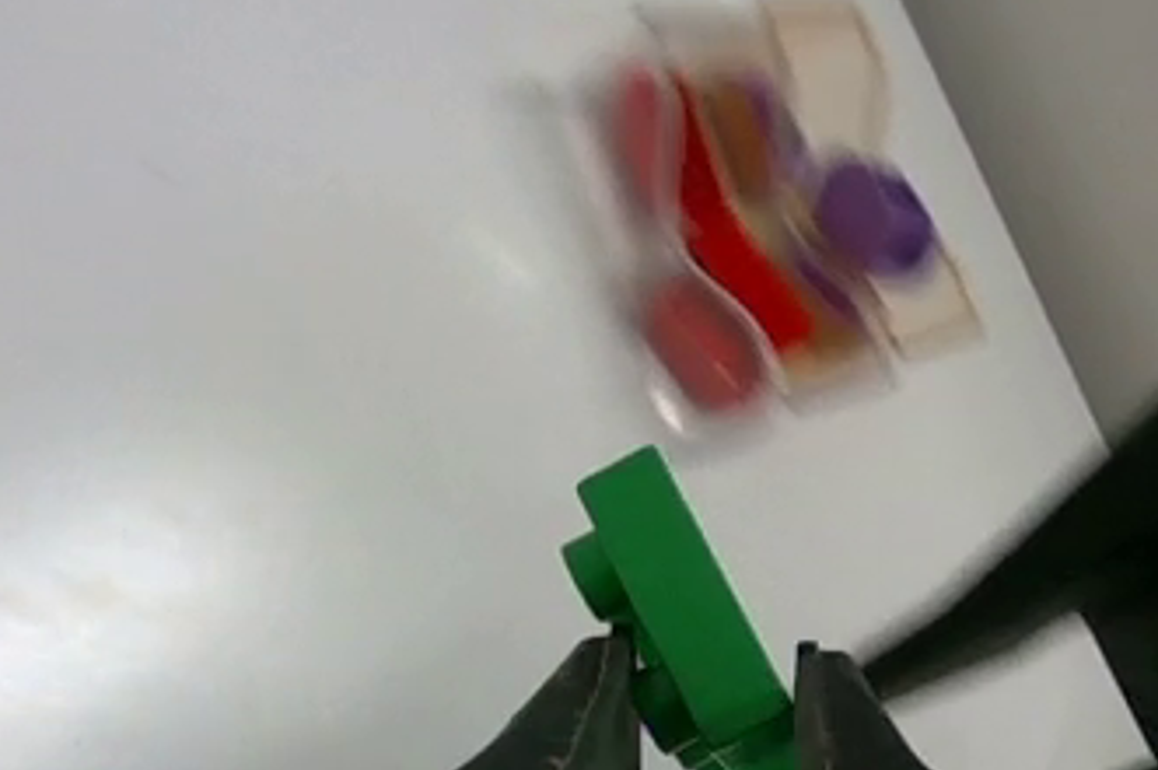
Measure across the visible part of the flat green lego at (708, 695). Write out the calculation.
Physical size ≈ 1.5 cm
Edge pixels: (647, 726), (772, 664)
Size in pixels = √((772 − 647)² + (726 − 664)²) = 140 px
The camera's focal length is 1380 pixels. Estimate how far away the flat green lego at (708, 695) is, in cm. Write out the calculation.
Depth = focal length × physical size ÷ size in pixels = 1380 × 1.5 ÷ 140 = 14.8 cm
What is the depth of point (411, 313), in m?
0.469
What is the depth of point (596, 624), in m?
0.495
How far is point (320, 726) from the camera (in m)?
0.405
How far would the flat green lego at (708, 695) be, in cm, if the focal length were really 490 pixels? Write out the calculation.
Depth = focal length × physical size ÷ size in pixels = 490 × 1.5 ÷ 140 = 5.2 cm
